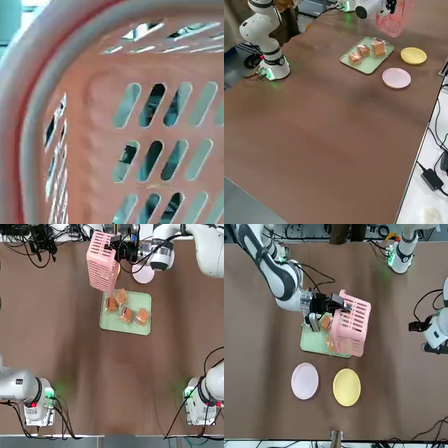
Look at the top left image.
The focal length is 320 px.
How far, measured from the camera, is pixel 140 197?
237 millimetres

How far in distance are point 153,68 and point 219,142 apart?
0.237ft

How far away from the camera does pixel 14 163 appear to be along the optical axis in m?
0.08

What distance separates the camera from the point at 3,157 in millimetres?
75

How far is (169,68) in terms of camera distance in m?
0.24

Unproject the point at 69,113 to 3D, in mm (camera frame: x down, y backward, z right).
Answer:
(1, -218, -29)

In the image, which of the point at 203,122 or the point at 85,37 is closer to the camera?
the point at 85,37

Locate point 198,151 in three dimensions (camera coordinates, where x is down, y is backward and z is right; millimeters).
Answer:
(29, -242, 63)

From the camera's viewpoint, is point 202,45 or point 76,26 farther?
point 202,45

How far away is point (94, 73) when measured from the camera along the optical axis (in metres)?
0.23

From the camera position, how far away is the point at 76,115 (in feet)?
0.73

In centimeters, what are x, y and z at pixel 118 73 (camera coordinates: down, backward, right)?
(-2.8, -23.7, 0.4)

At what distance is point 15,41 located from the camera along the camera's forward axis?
0.244 feet

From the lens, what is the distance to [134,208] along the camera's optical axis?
9.43 inches

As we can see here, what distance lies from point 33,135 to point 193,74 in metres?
0.19

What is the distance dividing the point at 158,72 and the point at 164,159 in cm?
6.4

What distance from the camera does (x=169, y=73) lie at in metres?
0.24

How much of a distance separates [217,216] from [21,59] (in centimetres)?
22.0

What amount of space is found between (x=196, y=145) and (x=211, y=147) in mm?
11

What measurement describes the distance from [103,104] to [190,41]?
0.258ft

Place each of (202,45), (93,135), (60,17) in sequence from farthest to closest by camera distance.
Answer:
(93,135), (202,45), (60,17)

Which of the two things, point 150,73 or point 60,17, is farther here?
point 150,73

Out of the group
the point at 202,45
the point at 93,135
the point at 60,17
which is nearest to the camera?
the point at 60,17
